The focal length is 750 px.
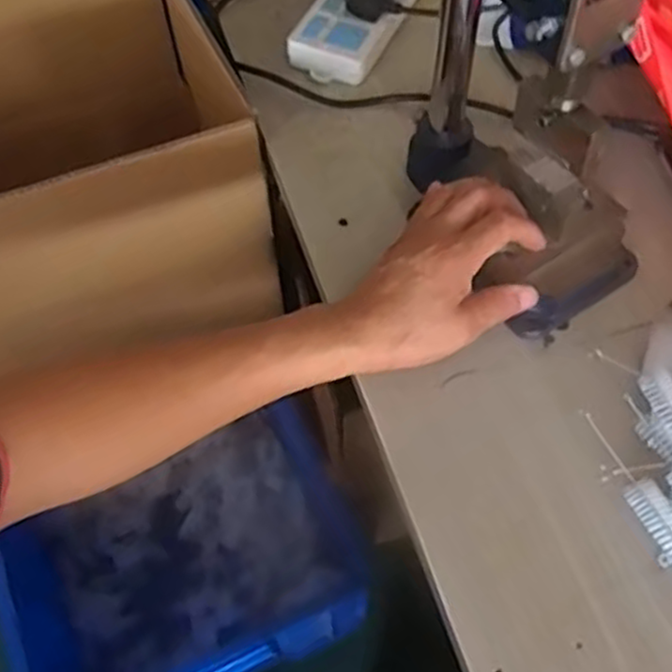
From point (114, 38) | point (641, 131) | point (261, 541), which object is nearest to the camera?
point (641, 131)

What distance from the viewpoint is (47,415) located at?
0.419 metres

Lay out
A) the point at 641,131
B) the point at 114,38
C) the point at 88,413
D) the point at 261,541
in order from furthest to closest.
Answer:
the point at 261,541 > the point at 114,38 > the point at 641,131 > the point at 88,413

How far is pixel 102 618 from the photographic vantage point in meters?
1.101

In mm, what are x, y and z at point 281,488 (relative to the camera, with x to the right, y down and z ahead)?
(-84, 232, 1143)

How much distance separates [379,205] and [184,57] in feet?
1.311

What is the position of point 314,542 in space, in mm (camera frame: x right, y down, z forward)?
(-31, 302, 1098)

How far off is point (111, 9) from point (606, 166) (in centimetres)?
56.5

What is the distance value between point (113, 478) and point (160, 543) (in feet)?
2.429

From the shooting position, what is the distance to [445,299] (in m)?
0.478

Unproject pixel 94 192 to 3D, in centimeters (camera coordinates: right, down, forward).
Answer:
(-20.0, -11.9, 61.7)

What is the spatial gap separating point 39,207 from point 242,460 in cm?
63.3

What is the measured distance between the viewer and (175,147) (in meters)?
0.616

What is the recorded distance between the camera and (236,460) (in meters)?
1.161

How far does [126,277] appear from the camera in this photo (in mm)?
719

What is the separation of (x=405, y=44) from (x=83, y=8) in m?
0.359

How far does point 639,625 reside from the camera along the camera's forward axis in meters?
0.429

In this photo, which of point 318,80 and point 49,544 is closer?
point 318,80

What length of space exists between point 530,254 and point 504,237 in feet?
0.145

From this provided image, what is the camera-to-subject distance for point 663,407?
472 millimetres

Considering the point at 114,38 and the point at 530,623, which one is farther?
the point at 114,38

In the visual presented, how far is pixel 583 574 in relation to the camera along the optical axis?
0.446m

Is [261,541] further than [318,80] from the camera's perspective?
Yes
